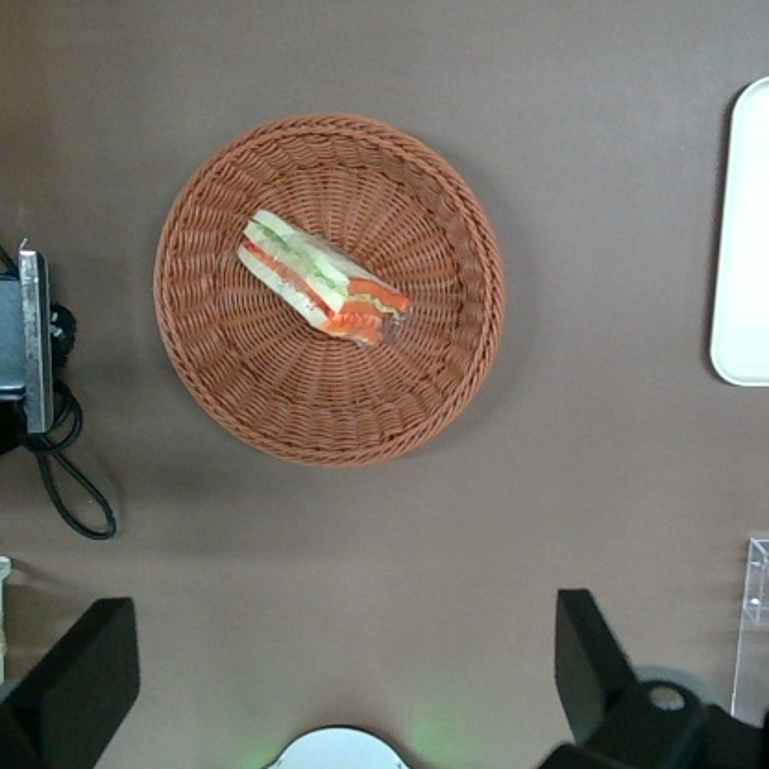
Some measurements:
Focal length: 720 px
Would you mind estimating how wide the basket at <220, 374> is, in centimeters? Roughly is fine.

Approximately 30 centimeters.

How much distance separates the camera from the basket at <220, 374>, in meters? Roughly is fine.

About 0.64 meters.

